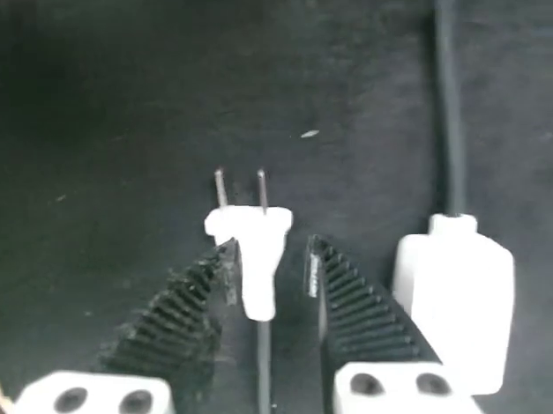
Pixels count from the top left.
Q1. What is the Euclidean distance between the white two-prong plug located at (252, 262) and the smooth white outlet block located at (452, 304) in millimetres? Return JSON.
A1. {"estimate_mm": 60}

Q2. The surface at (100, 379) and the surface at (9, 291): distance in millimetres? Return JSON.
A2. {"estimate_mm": 77}

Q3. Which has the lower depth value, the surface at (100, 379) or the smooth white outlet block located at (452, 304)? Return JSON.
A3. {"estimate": "surface at (100, 379)"}

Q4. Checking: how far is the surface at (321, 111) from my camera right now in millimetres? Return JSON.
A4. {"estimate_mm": 114}

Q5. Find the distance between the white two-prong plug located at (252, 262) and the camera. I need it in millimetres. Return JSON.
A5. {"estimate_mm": 121}

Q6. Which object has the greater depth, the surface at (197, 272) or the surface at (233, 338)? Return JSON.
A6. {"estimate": "surface at (233, 338)"}

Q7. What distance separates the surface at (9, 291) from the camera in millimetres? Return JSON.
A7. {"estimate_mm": 129}

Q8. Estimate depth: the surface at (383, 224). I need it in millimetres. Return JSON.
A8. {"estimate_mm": 127}

